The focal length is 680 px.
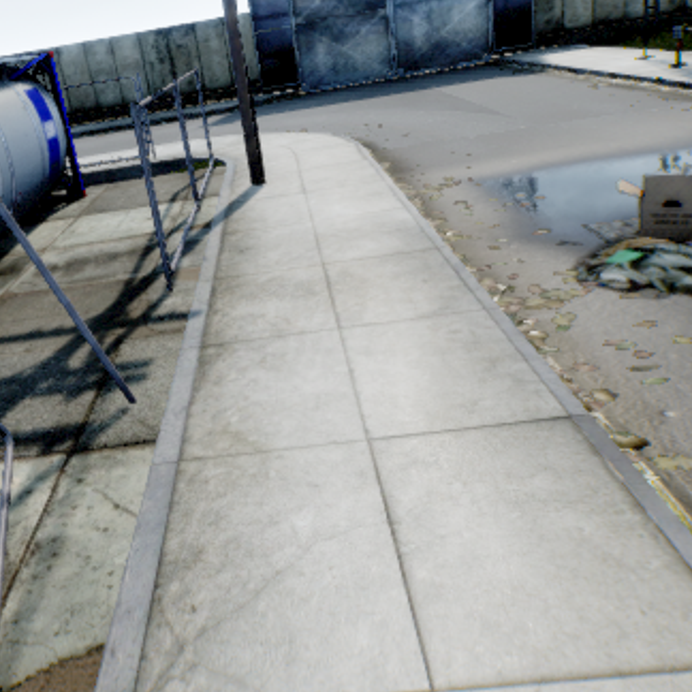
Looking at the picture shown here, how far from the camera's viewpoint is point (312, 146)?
1541cm

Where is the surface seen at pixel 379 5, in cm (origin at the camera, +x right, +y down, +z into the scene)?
(134, -1431, 2769)

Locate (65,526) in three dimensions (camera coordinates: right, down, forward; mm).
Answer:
(-1799, 1135, 4275)

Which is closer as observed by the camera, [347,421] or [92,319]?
[347,421]

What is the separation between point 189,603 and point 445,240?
631cm

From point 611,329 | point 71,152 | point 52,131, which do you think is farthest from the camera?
point 71,152

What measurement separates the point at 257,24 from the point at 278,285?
77.4ft

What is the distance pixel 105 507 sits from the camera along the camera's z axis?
14.5 ft

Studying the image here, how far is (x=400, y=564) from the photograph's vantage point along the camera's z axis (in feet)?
12.7

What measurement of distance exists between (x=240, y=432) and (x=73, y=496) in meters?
1.25

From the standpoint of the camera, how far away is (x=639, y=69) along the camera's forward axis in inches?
767

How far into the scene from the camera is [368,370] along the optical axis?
5761 mm

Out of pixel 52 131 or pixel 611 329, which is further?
pixel 52 131

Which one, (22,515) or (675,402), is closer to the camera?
(22,515)

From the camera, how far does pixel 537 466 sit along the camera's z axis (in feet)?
14.8

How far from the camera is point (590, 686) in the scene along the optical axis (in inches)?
127

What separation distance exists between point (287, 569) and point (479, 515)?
1.12 m

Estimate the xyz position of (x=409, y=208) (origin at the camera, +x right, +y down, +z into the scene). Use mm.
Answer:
(847, -2017, 9891)

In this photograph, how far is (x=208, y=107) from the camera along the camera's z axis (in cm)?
2674

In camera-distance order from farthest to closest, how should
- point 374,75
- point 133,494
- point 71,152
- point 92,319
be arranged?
1. point 374,75
2. point 71,152
3. point 92,319
4. point 133,494

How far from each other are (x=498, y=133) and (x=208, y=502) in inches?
498

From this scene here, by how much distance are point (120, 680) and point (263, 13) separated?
28518mm

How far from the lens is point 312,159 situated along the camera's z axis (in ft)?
46.1
